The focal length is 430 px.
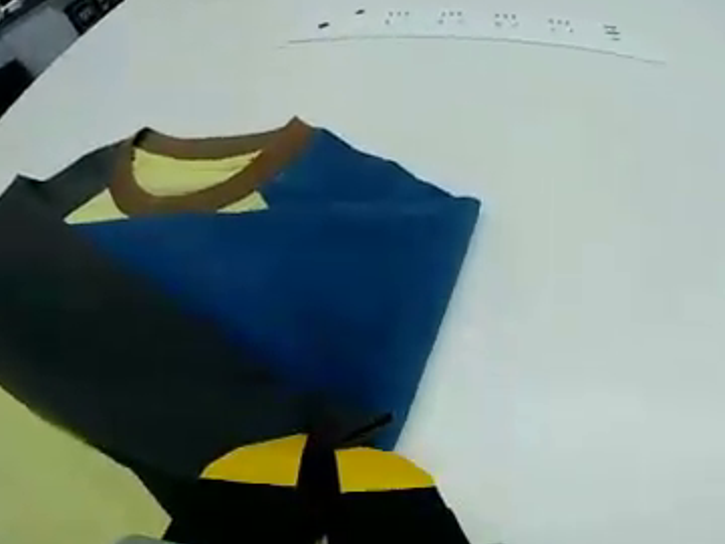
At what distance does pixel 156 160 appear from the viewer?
0.776ft

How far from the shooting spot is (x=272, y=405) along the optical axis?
13.6 cm

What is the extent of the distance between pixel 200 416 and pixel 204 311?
4.6 centimetres

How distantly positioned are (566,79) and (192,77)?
278 mm

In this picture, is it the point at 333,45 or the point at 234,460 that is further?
the point at 333,45

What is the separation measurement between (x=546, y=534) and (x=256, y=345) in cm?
12.4

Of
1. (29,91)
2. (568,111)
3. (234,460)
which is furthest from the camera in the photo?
(29,91)

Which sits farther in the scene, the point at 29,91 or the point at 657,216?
the point at 29,91

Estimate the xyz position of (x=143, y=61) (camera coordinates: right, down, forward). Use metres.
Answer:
(-0.215, -0.211, 0.346)

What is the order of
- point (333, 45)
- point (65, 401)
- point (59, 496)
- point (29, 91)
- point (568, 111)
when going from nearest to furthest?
point (59, 496) < point (65, 401) < point (568, 111) < point (333, 45) < point (29, 91)

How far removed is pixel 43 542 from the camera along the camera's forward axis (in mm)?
118

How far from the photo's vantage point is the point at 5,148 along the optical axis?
334mm

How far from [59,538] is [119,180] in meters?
0.21

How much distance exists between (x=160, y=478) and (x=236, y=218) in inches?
4.80

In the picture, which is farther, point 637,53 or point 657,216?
point 637,53

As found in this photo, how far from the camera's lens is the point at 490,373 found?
14.1cm

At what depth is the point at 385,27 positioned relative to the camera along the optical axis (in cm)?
28.2

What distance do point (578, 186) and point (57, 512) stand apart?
27.6 cm

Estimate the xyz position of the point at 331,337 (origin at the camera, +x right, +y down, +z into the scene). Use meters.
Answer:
(-0.011, 0.024, 0.151)

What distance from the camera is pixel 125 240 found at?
0.656 feet

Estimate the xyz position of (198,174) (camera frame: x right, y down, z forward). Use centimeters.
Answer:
(-9.1, -5.5, 22.1)

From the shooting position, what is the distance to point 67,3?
127.0 centimetres

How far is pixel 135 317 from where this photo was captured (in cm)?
17.0
